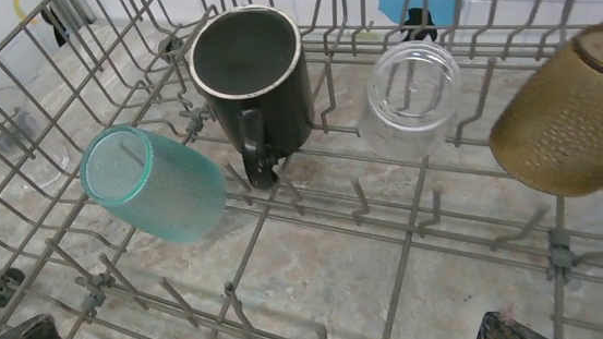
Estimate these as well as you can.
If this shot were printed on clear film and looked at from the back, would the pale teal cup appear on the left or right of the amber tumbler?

Right.

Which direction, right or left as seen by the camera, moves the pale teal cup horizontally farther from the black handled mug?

Left.

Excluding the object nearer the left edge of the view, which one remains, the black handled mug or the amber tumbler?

The amber tumbler.

